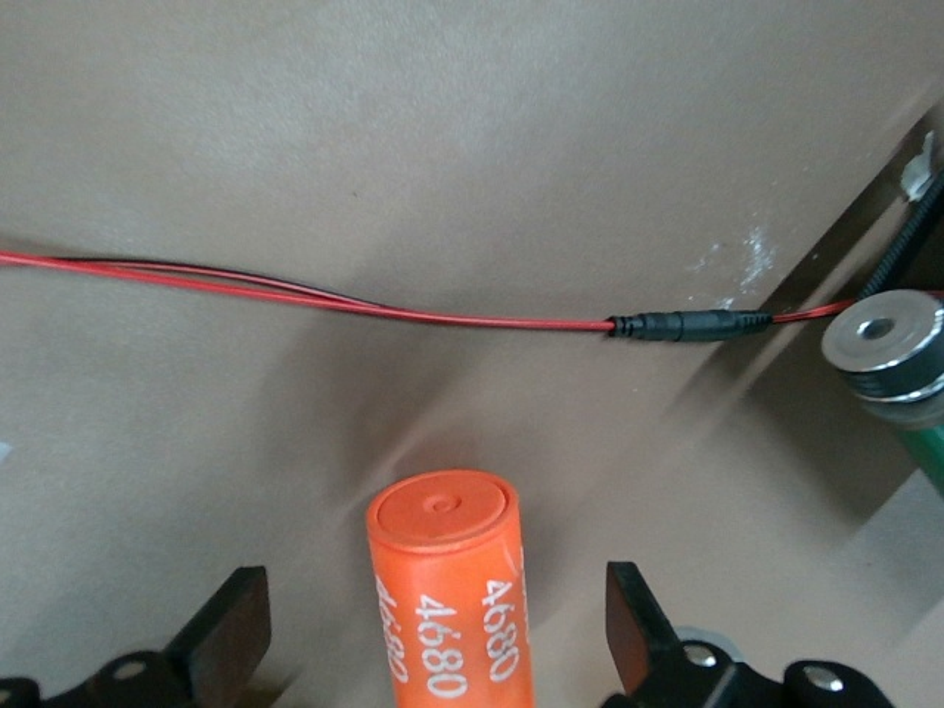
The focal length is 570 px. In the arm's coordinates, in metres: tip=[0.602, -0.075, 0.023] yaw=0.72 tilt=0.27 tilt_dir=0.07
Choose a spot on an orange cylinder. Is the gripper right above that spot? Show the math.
Orange cylinder: pixel (441, 590)
Spot straight below the gripper: (440, 576)
Offset right in the picture ≈ -0.002 m
Offset up in the picture ≈ 0.004 m
Picture right, in the arm's axes = (cos(yaw), sin(yaw)) = (cos(0.72), sin(0.72)) = (0.752, 0.659)
Picture up, in the arm's axes = (-sin(yaw), cos(yaw)) = (-0.659, 0.752)
Move = offset right × picture right + offset up × picture up = -0.002 × (0.752, 0.659) + 0.004 × (-0.659, 0.752) = (-0.004, 0.002) m
Target = tip + move = (0.602, -0.075) + (-0.004, 0.002) = (0.598, -0.073) m
Distance to move = √((-0.004)² + 0.002²) = 0.004 m
Lined up (within 0.02 m)? 0.004 < 0.02, so yes
